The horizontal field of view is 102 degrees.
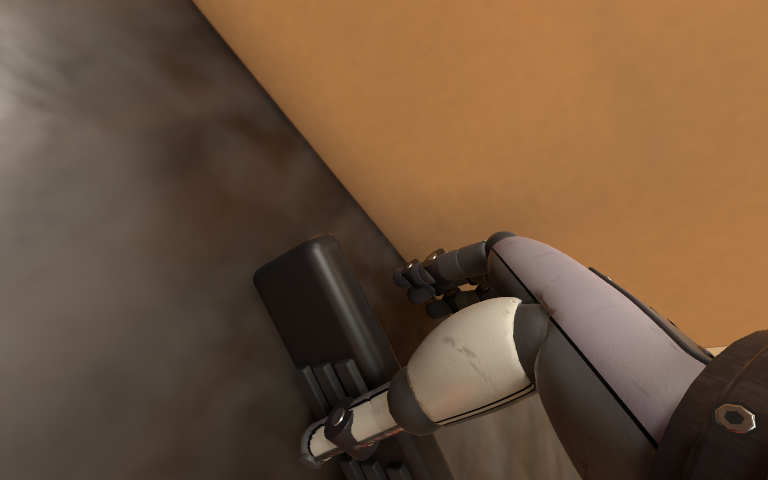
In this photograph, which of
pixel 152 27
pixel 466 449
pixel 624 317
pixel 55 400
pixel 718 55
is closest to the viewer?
pixel 624 317

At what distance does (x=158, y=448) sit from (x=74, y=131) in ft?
0.377

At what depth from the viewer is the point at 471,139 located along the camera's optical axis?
162 millimetres

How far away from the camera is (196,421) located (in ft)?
0.367

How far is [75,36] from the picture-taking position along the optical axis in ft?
0.410

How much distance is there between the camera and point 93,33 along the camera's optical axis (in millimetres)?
130

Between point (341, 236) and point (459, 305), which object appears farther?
point (341, 236)

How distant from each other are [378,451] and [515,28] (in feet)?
0.592

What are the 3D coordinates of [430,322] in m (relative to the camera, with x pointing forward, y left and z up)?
(0.234, -0.035, -0.061)

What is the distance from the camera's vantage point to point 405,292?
0.224 meters

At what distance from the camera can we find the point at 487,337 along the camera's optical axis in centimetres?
7.4

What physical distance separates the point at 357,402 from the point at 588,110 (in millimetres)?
151

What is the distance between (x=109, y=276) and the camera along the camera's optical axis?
4.24 inches

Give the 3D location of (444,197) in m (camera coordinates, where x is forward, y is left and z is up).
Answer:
(0.188, -0.036, 0.025)

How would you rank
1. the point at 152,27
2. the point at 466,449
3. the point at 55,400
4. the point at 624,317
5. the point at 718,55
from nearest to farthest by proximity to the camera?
the point at 624,317 < the point at 55,400 < the point at 718,55 < the point at 152,27 < the point at 466,449

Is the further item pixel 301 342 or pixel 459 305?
pixel 459 305

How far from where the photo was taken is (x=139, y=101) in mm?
135

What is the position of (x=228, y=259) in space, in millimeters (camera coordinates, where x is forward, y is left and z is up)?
(140, 69, -9)

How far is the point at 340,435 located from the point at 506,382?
2.23 inches

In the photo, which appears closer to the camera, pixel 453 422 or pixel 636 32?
pixel 453 422

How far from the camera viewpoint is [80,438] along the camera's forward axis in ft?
0.298

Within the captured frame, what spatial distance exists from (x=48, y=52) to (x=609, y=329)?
0.197m

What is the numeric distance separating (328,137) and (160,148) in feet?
0.286
